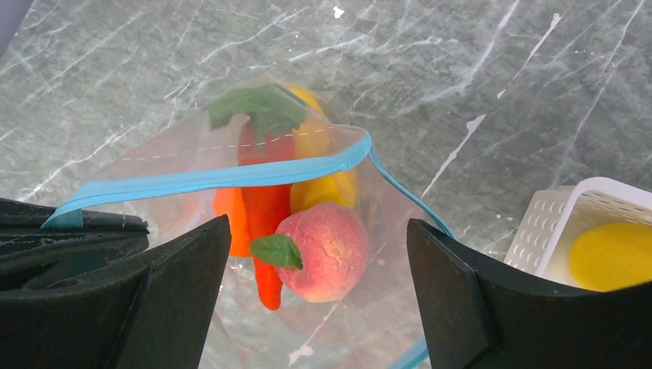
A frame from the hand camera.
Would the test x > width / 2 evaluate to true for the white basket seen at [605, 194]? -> yes
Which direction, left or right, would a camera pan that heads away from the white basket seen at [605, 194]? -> left
